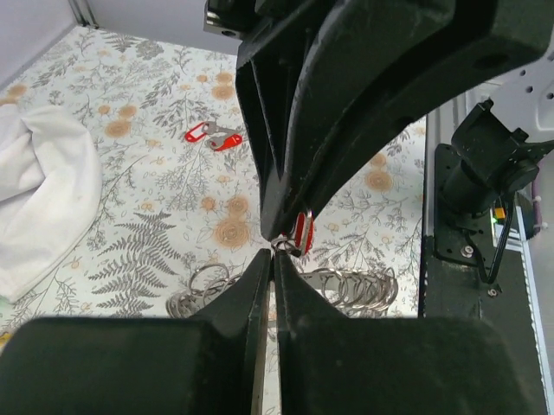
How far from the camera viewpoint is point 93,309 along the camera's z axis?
1.199 feet

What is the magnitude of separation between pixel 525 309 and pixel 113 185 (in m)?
0.534

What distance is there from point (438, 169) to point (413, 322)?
50.4 cm

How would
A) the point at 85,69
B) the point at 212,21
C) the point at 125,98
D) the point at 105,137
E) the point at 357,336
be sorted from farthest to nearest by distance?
the point at 85,69 → the point at 125,98 → the point at 105,137 → the point at 212,21 → the point at 357,336

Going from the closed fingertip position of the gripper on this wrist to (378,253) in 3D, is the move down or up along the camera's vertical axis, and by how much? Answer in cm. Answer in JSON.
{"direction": "down", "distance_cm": 3.3}

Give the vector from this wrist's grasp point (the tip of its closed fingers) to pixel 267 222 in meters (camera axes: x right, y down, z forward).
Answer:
(-0.001, -0.014, 0.003)

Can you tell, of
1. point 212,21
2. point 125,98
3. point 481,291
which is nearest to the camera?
point 212,21

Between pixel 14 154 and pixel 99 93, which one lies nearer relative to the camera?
pixel 14 154

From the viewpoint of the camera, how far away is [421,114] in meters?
0.106

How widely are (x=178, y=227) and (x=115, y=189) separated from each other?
11.2cm

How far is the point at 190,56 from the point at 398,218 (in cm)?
48.4

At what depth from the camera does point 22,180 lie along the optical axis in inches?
16.71

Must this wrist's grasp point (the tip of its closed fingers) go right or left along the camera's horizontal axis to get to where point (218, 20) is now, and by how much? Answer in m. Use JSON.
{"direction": "left", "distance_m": 0.019}

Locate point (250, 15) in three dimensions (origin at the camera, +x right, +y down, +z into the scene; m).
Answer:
(-0.010, -0.072, 0.122)

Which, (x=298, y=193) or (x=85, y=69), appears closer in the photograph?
(x=298, y=193)

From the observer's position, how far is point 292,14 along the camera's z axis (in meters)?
0.092

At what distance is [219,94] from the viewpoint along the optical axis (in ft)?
1.890

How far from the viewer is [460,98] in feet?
1.934

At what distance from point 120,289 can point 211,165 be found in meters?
0.205

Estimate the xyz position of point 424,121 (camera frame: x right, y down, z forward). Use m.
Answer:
(0.241, -0.150, 0.555)

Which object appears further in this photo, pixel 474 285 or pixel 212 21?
pixel 474 285

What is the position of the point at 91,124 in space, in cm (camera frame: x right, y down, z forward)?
(-29.6, -13.8, 52.6)

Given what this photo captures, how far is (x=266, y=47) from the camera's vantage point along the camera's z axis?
0.370 feet

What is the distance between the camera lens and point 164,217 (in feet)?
1.427

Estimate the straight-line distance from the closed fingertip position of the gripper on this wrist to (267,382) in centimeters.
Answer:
23.8

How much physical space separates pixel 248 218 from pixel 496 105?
300 millimetres

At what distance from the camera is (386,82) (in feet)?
0.314
